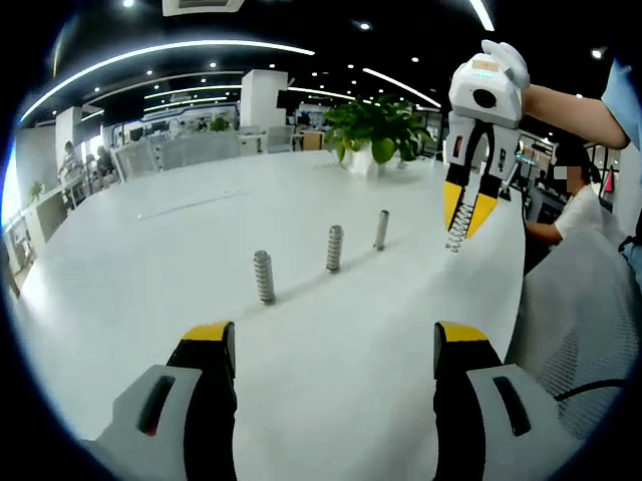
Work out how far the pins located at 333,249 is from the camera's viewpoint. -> 240 millimeters
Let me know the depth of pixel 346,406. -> 116 millimeters
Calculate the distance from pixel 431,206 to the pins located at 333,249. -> 382 millimeters
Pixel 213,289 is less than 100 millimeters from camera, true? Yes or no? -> no
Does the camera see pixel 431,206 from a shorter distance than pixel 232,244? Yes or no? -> no
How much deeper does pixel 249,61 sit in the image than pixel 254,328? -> 3429 millimeters
